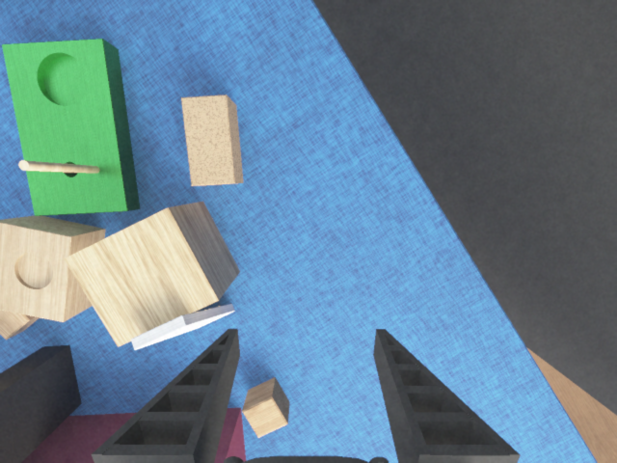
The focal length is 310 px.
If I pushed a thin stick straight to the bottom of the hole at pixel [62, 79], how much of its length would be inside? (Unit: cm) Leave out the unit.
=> 0.7
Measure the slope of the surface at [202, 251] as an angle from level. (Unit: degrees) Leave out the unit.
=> 90
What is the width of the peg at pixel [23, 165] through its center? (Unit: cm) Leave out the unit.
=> 0.6
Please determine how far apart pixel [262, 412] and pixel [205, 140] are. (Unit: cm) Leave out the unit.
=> 25.3
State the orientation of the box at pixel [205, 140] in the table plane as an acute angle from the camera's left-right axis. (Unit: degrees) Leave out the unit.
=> 87
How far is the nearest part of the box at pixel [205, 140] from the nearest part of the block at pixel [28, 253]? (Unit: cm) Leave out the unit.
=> 10.7
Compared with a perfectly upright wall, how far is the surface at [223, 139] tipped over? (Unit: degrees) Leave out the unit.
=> 90
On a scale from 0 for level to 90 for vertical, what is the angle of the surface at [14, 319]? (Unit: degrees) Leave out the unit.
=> 0
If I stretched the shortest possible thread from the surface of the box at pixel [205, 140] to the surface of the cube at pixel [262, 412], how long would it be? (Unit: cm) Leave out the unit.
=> 20.1
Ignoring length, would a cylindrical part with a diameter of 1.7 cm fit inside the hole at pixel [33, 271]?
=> yes
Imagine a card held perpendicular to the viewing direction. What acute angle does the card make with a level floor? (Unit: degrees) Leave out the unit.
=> 9
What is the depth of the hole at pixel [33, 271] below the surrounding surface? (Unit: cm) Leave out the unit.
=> 0.3
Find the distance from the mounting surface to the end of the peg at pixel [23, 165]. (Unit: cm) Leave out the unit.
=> 6.9
